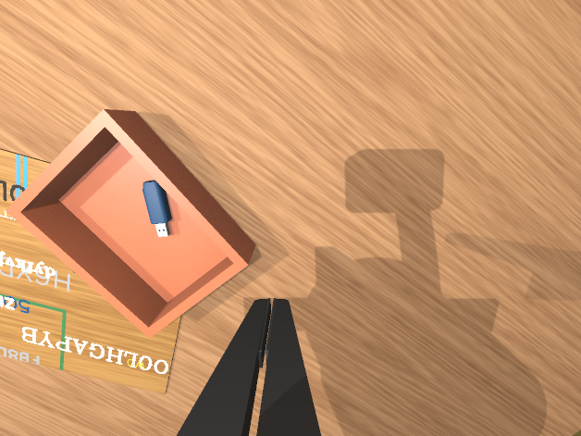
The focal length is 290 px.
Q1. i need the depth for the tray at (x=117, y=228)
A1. roughly 24.8 centimetres

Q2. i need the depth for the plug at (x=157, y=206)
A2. roughly 22.8 centimetres

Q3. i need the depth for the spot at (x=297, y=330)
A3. roughly 28.0 centimetres

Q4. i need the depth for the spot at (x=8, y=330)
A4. roughly 29.0 centimetres

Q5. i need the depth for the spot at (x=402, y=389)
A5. roughly 29.8 centimetres

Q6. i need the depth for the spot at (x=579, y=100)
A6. roughly 20.8 centimetres

